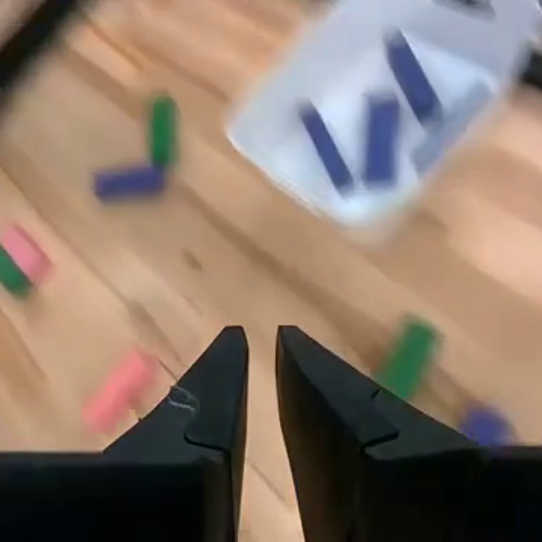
the green block @ (401, 374) vertical misalignment, end effector frame:
down: 0.128 metres
the dark blue block @ (404, 65) left-right relation to gripper:
right
camera range to the green block @ (401, 374):
0.332 metres
the dark blue block @ (404, 65) forward offset from the jaw tips along the gripper's axis:
0.335 metres
sideways offset of the green block @ (401, 374) from fingertips:
right: 0.110 metres
hand-cam up/down offset from the tool axis to the dark blue block @ (404, 65):
up: 0.071 metres
